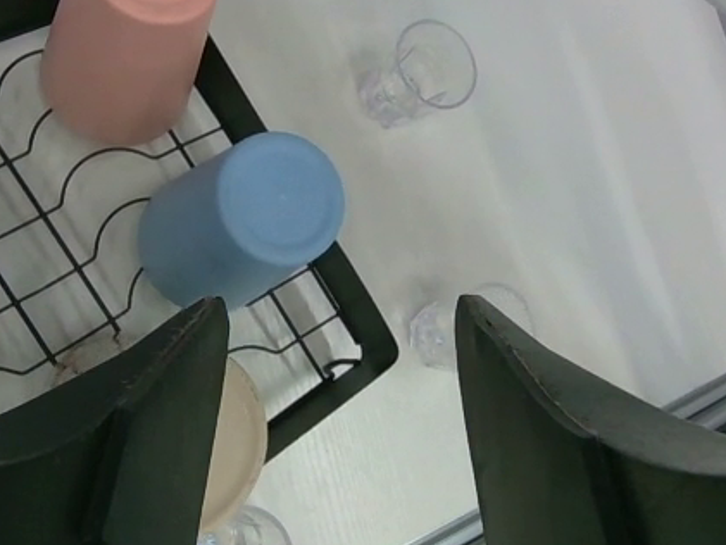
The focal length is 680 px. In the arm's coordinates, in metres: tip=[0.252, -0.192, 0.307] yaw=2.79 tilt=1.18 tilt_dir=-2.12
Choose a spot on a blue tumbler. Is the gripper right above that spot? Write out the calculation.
Blue tumbler: at (259, 209)
Going straight down, the gripper lands at: (140, 375)
Error right in the image ≈ 0.022 m
Error up in the image ≈ 0.064 m
Image right, in the arm's axes = (cos(yaw), sin(yaw)) = (cos(2.79), sin(2.79)) = (-0.939, 0.344)
Image up, in the arm's axes = (-sin(yaw), cos(yaw)) = (-0.344, -0.939)
Move = error right × image right + error up × image up = 0.022 × (-0.939, 0.344) + 0.064 × (-0.344, -0.939) = (-0.043, -0.053) m
Target = tip + move = (0.252, -0.192) + (-0.043, -0.053) = (0.209, -0.245) m
Length of the move = √((-0.043)² + (-0.053)²) = 0.068 m
Lined up (within 0.02 m)? 0.068 ≥ 0.02, so no
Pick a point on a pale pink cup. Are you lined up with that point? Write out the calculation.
Pale pink cup: at (128, 31)
Going straight down, the gripper lands at: (140, 375)
Error right in the image ≈ -0.037 m
Error up in the image ≈ 0.141 m
Image right, in the arm's axes = (cos(yaw), sin(yaw)) = (cos(2.79), sin(2.79)) = (-0.939, 0.344)
Image up, in the arm's axes = (-sin(yaw), cos(yaw)) = (-0.344, -0.939)
Move = error right × image right + error up × image up = -0.037 × (-0.939, 0.344) + 0.141 × (-0.344, -0.939) = (-0.014, -0.145) m
Target = tip + move = (0.252, -0.192) + (-0.014, -0.145) = (0.238, -0.337) m
Length of the move = √((-0.014)² + (-0.145)²) = 0.146 m
Lined up (within 0.02 m)? 0.146 ≥ 0.02, so no
